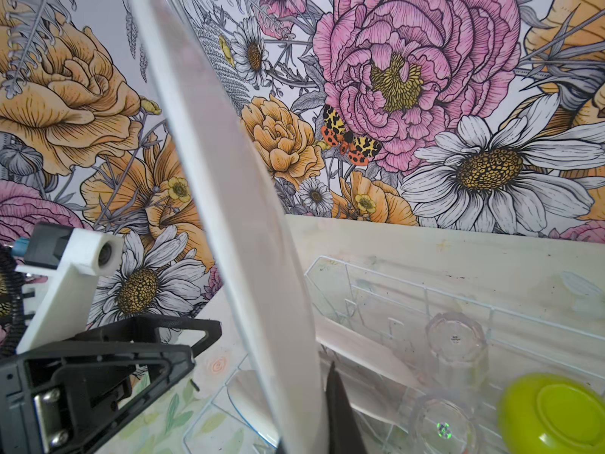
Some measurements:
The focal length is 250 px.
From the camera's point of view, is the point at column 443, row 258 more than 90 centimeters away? no
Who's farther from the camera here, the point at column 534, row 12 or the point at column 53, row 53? point at column 53, row 53
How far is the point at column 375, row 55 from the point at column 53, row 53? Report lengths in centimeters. 59
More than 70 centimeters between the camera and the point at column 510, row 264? no
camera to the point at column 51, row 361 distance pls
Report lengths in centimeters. 15
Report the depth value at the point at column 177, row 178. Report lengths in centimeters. 69
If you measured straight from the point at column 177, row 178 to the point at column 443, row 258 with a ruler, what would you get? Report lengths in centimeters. 67
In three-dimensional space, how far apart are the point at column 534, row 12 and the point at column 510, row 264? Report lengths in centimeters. 35
